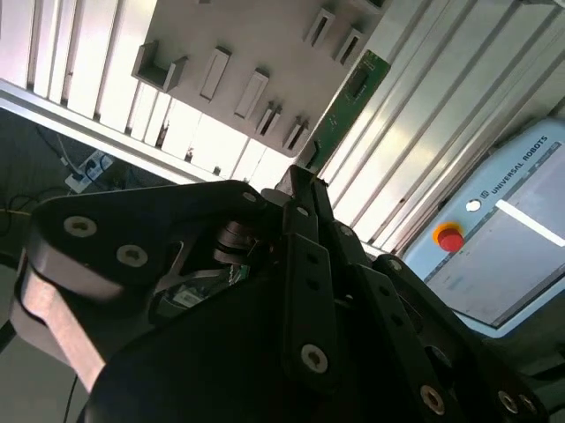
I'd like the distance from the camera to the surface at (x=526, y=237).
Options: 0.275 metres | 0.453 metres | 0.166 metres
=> 0.453 metres
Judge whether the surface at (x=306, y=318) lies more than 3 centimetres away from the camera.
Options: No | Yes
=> Yes
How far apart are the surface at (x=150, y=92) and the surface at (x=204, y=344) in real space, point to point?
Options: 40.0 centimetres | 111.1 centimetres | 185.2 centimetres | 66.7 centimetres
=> 40.0 centimetres
